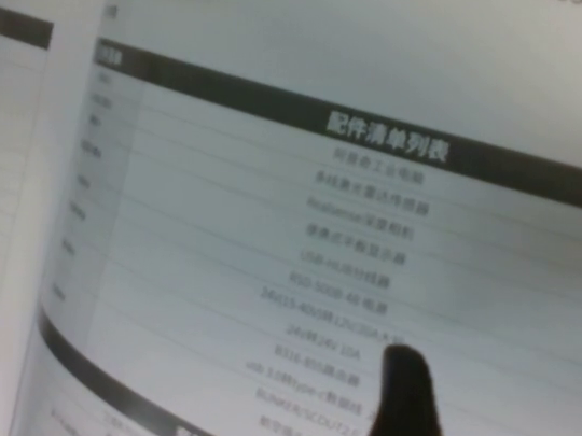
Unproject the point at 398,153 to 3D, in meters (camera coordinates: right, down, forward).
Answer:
(0.021, -0.013, 0.126)

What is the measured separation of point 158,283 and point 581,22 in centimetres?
10.3

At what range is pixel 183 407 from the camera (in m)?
0.148

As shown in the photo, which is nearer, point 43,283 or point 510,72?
point 510,72

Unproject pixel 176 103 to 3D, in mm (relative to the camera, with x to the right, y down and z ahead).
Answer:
(-26, -26, 150)

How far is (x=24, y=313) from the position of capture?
7.62 inches

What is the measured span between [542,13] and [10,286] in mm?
161

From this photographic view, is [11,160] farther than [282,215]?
Yes

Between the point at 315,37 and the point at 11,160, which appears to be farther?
the point at 11,160

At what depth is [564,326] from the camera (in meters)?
0.116

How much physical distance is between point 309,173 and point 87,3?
84mm

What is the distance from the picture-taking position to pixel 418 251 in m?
0.125

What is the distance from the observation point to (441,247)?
0.123 metres

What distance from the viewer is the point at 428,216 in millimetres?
124

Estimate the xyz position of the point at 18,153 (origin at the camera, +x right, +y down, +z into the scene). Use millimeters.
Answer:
(-78, -19, 191)

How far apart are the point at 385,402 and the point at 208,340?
59 millimetres

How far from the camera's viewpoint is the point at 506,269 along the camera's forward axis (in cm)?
11.9

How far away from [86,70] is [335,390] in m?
0.105

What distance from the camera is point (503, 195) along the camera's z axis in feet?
0.391

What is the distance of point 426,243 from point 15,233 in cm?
12.7

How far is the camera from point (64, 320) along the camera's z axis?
172 mm
